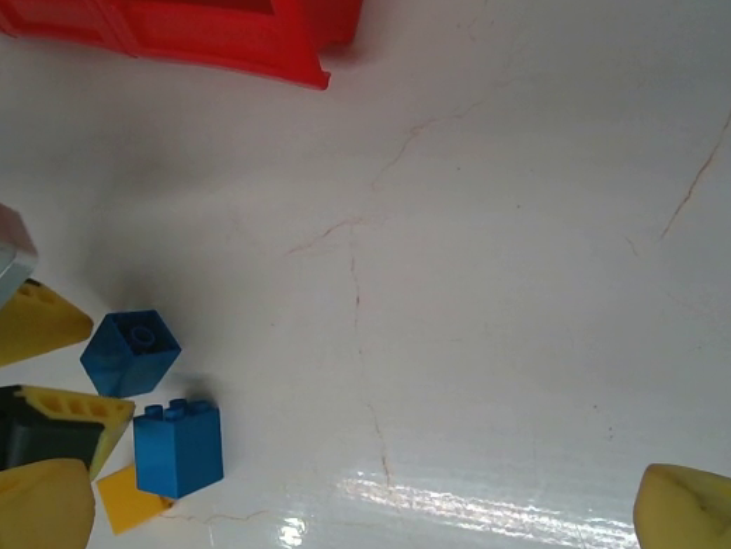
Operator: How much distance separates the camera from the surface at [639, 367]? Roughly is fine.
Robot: It's about 0.19 m away.
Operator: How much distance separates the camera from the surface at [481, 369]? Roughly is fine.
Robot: It's about 0.22 m away.
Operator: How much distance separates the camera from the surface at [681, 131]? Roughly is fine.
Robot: It's about 0.18 m away.
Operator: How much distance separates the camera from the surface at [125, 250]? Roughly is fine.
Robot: It's about 0.33 m away.
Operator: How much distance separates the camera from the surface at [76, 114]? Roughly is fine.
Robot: It's about 0.35 m away.
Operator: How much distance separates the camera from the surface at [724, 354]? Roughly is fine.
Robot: It's about 0.18 m away.
